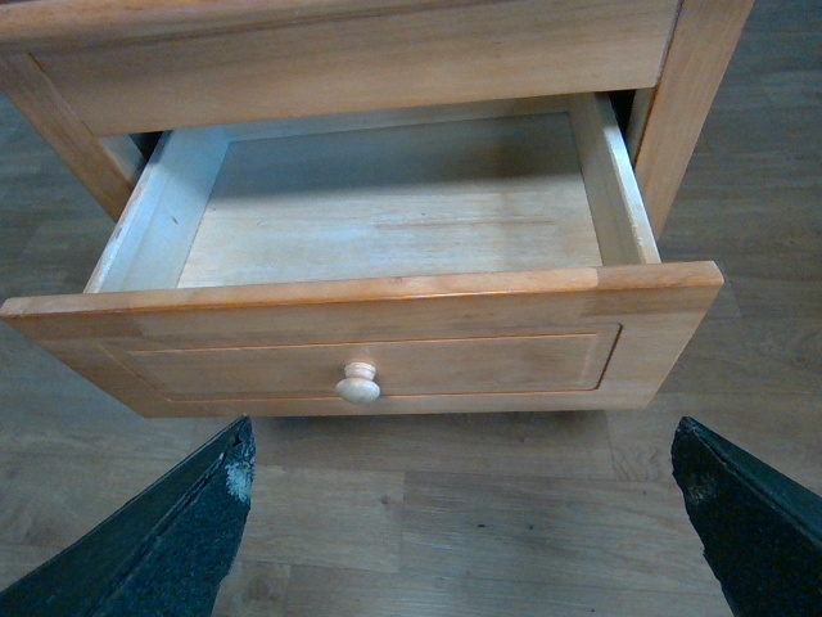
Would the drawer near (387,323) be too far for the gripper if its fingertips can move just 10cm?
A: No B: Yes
B
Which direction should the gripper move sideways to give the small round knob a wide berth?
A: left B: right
B
